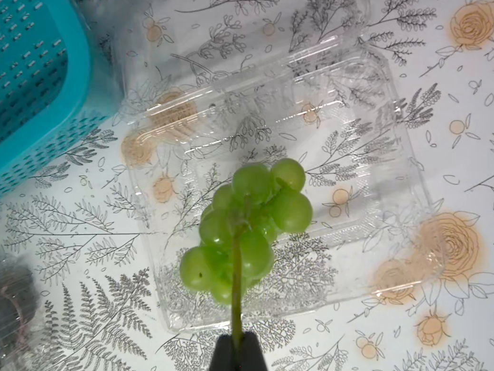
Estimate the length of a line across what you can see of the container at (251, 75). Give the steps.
Physical size ≈ 21.3 cm
Edges: (122, 140), (389, 76)
Apparent size = √((389 - 122)² + (140 - 76)²) = 275 px
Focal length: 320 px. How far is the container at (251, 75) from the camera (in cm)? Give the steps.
Depth = focal length × physical size / apparent size = 320 × 21.3 / 275 = 24.8 cm
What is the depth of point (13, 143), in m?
0.169
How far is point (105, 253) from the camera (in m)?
0.274
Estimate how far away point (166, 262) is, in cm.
26.4
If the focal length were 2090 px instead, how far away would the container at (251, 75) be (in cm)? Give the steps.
Depth = focal length × physical size / apparent size = 2090 × 21.3 / 275 = 161.9 cm
